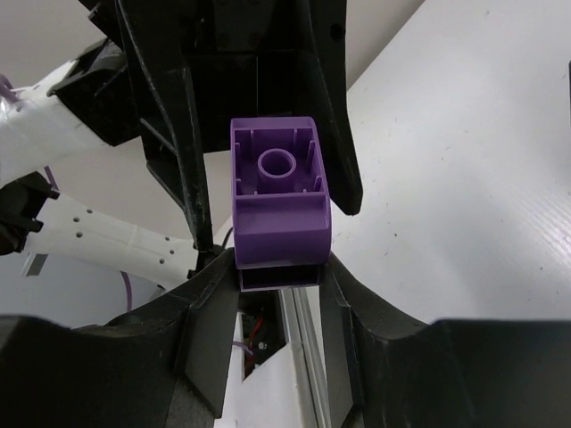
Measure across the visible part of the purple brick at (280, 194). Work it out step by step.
True span ≈ 5.6 cm
Endpoints: (276, 117), (284, 266)
Span in the image = √((284 − 276)² + (266 − 117)²) = 149 px
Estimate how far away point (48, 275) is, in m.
1.70
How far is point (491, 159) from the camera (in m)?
0.36
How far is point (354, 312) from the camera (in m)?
0.08
